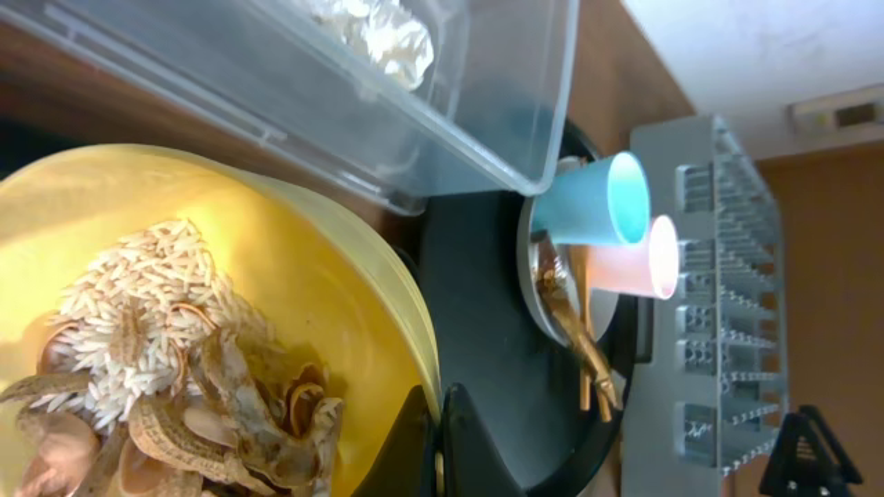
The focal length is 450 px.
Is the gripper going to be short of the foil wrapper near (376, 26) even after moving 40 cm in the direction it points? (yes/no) No
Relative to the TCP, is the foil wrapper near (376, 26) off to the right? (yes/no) No
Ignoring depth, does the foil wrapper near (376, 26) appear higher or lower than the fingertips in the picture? Higher
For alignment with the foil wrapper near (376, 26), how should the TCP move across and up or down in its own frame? 3.6 cm to the left and 7.4 cm up
